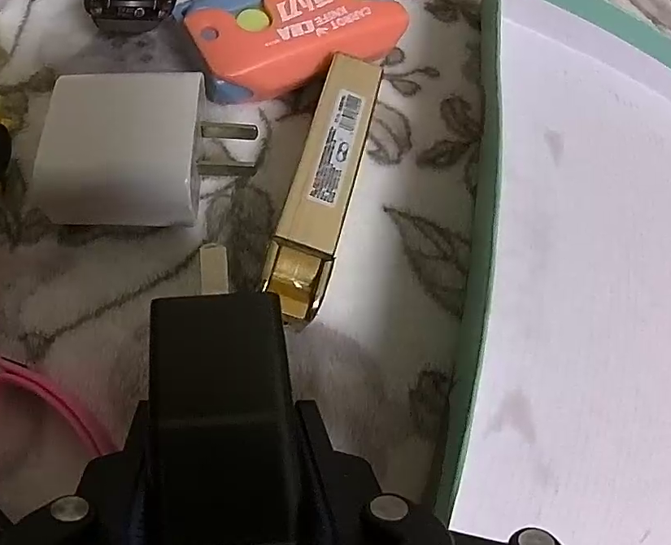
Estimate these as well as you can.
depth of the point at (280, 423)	87 mm
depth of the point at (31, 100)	139 mm
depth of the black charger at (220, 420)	85 mm
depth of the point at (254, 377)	90 mm
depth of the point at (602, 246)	154 mm
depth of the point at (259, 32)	134 mm
